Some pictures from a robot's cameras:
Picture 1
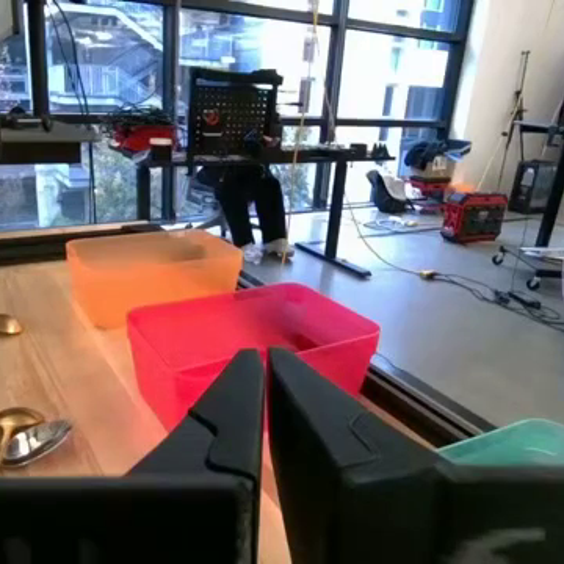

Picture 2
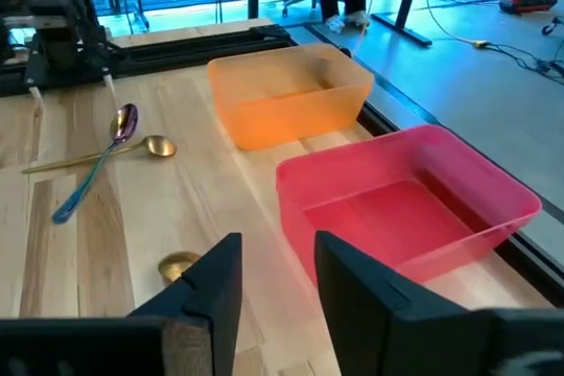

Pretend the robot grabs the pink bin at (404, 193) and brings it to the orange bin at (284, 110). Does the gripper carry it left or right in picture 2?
left
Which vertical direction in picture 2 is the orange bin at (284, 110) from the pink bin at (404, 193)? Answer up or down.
up
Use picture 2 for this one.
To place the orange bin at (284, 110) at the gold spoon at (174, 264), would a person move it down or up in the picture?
down
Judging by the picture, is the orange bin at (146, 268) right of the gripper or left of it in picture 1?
left
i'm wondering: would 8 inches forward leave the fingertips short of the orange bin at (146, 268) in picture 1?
yes
